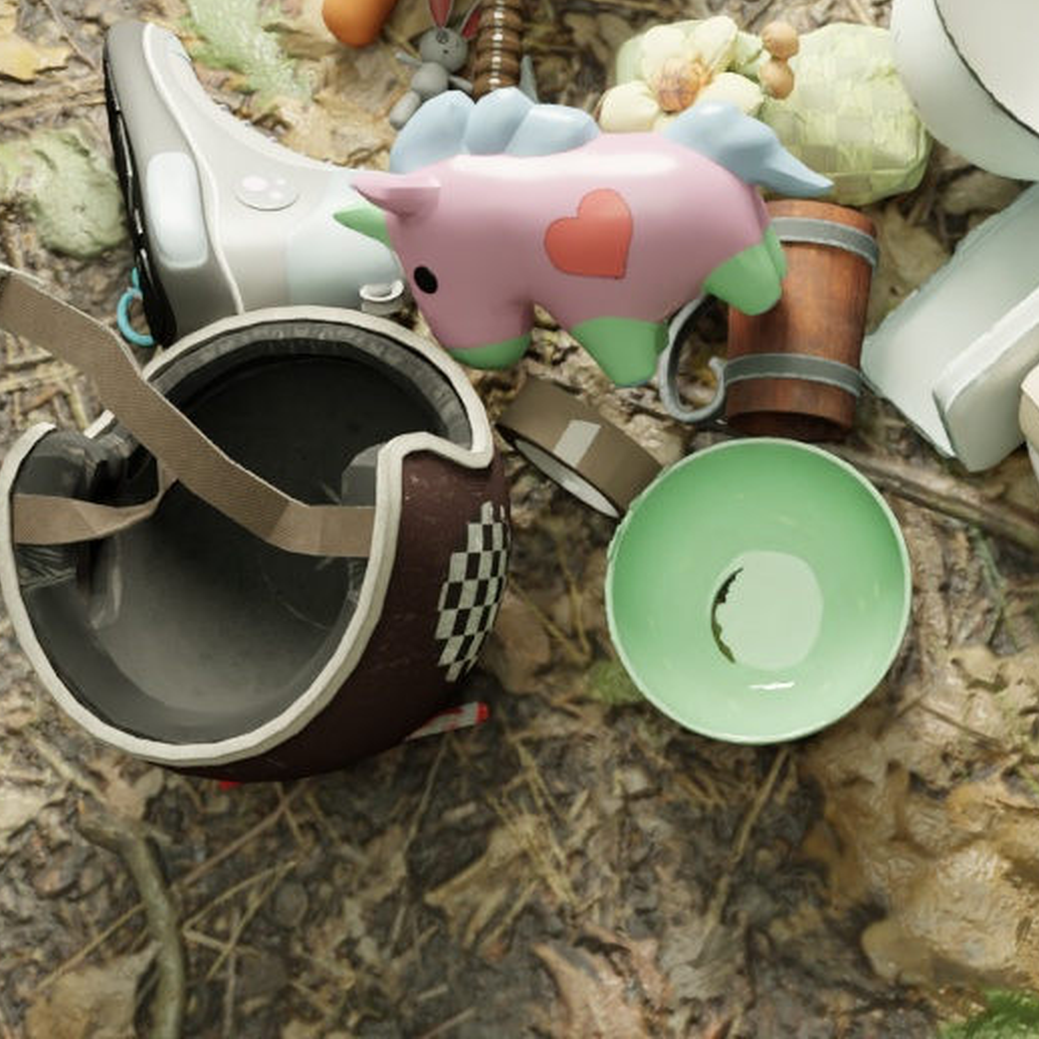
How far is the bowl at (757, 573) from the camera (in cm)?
92.2
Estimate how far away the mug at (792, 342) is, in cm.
98.2
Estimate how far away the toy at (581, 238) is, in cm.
91.0
